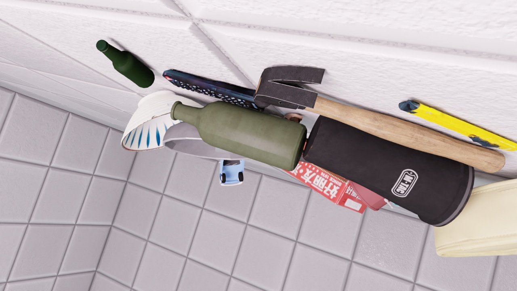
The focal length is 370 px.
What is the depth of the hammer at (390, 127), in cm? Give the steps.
Edge pixels: (257, 83), (503, 154)
Actual span parallel to the image plane ≈ 29.9 cm
Apparent span = √((503 − 257)² + (154 − 83)²) = 256 px
Distance from the camera = focal length × actual span ÷ apparent span = 370 × 29.9 ÷ 256 = 43.2 cm
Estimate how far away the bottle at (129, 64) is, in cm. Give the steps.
Edge pixels: (97, 41), (152, 84)
Actual span parallel to the image plane ≈ 9.9 cm
Apparent span = √((152 − 97)² + (84 − 41)²) = 70 px
Distance from the camera = focal length × actual span ÷ apparent span = 370 × 9.9 ÷ 70 = 52.3 cm
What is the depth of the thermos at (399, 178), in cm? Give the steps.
Edge pixels: (305, 145), (467, 200)
Actual span parallel to the image plane ≈ 24.0 cm
Apparent span = √((467 − 305)² + (200 − 145)²) = 171 px
Distance from the camera = focal length × actual span ÷ apparent span = 370 × 24.0 ÷ 171 = 51.9 cm
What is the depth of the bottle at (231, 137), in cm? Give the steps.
Edge pixels: (171, 108), (303, 150)
Actual span parallel to the image plane ≈ 20.8 cm
Apparent span = √((303 − 171)² + (150 − 108)²) = 139 px
Distance from the camera = focal length × actual span ÷ apparent span = 370 × 20.8 ÷ 139 = 55.4 cm
